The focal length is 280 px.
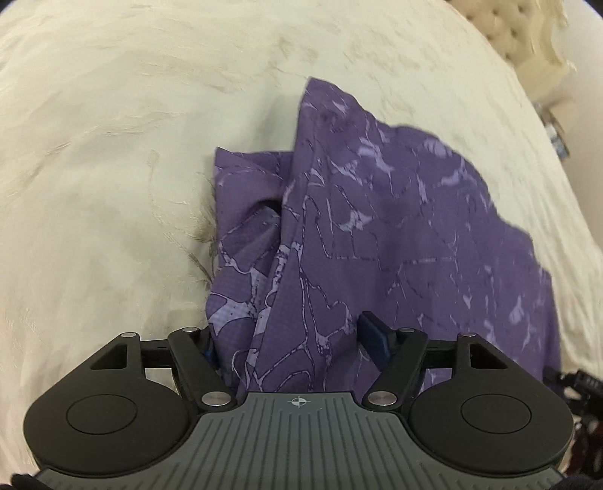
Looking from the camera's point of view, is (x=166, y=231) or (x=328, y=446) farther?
(x=166, y=231)

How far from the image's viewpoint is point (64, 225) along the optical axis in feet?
0.362

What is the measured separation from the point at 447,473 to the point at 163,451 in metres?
0.057

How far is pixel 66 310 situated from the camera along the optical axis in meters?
0.101

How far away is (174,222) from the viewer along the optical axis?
14.2cm

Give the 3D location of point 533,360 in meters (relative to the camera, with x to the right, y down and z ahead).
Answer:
(0.219, 0.102, 0.184)

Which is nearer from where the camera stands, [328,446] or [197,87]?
[328,446]

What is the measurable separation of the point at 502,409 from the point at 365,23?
0.445 m

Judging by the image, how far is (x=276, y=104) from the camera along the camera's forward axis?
0.192 meters

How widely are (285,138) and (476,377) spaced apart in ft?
0.597

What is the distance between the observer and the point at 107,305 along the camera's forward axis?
0.373 ft

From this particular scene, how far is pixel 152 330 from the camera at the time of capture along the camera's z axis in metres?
0.122

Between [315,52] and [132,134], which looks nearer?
[132,134]

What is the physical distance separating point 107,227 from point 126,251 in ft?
0.058

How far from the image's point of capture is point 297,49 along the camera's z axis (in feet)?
0.707

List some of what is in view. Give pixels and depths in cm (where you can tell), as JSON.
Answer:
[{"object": "cream bedspread", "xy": [112, 150], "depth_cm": 13.2}, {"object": "cream tufted headboard", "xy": [528, 34]}, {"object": "purple garment", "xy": [396, 225]}]

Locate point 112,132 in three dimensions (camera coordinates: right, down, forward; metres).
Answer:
(-0.117, -0.075, 0.133)

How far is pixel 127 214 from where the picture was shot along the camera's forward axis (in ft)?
0.427
